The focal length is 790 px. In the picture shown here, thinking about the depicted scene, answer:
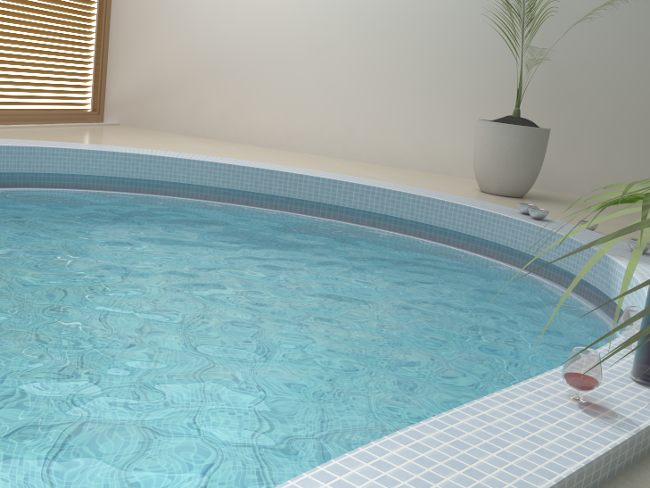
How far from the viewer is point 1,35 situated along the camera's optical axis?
799cm

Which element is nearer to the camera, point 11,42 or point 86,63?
point 11,42

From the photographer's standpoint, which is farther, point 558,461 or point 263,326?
point 263,326

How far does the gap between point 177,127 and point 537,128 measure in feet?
14.0

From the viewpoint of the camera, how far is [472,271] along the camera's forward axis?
509cm

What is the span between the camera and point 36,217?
5085mm

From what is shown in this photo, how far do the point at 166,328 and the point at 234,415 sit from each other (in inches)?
33.4

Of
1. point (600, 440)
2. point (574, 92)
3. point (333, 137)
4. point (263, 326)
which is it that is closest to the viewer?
point (600, 440)

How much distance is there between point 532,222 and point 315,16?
4.28 metres

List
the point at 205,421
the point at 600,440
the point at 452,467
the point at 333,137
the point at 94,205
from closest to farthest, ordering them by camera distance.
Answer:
the point at 452,467
the point at 600,440
the point at 205,421
the point at 94,205
the point at 333,137

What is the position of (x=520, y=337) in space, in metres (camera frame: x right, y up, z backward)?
(0.93, -0.45, -3.79)

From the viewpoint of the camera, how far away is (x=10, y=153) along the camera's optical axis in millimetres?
5833

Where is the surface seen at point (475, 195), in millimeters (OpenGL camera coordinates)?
(1316, 421, -6910)

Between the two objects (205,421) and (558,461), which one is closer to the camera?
(558,461)

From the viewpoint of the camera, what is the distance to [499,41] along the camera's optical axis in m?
7.95

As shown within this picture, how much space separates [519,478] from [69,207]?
453 centimetres

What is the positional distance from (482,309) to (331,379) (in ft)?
4.95

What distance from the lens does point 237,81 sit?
8.89m

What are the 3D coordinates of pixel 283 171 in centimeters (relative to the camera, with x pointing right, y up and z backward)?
(-34, 58, -632)

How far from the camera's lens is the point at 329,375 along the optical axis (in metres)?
3.01

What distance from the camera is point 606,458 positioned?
1.82 m

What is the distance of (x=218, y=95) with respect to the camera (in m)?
8.98

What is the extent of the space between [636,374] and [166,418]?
1.42 metres
